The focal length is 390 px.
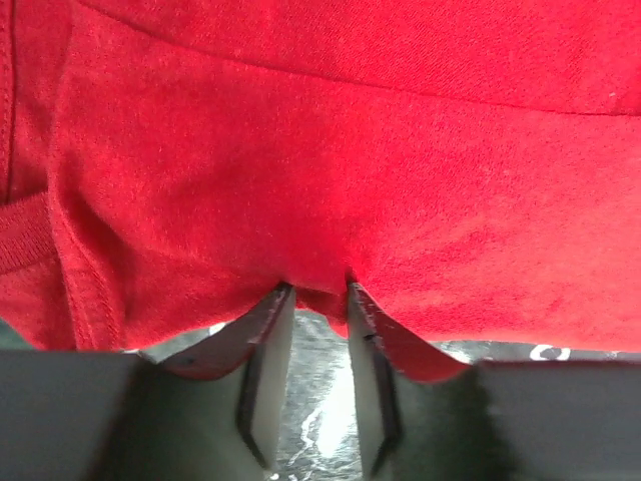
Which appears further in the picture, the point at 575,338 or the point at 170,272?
the point at 575,338

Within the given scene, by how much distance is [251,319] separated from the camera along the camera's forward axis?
0.342ft

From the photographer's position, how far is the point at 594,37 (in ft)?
0.43

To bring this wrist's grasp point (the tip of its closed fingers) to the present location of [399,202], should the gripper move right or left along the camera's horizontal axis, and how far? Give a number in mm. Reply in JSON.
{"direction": "right", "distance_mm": 30}

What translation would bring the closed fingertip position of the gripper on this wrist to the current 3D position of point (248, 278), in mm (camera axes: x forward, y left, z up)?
(-1, 26, 7)

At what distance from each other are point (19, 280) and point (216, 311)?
71 millimetres

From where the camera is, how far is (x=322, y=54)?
12.6cm

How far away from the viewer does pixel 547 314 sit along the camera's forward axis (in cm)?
17.6

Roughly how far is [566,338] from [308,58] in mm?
168

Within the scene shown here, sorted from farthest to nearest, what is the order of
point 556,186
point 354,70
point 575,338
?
point 575,338 → point 556,186 → point 354,70

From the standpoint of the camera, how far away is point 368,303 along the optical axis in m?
0.12

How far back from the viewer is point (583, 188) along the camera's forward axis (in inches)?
6.02

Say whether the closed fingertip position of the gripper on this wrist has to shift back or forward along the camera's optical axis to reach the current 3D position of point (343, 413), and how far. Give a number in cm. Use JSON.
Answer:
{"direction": "forward", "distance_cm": 4.3}

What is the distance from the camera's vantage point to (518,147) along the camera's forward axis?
0.472 ft

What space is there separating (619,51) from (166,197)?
16.4 centimetres

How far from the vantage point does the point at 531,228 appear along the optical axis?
15.7 cm

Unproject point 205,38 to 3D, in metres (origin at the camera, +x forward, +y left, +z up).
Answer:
(0.124, 0.037, 0.066)

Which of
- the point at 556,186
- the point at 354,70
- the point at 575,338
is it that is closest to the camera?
the point at 354,70

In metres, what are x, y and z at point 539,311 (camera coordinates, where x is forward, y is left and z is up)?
(0.175, -0.098, -0.030)

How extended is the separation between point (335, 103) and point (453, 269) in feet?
0.26

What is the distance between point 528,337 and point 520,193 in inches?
2.82

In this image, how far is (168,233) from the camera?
0.447 feet

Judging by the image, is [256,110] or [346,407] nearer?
[256,110]

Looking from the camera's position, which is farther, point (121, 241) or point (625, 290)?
point (625, 290)

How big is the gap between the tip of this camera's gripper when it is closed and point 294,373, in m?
0.05

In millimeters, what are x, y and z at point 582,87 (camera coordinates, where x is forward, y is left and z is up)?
(138, -93, 56)
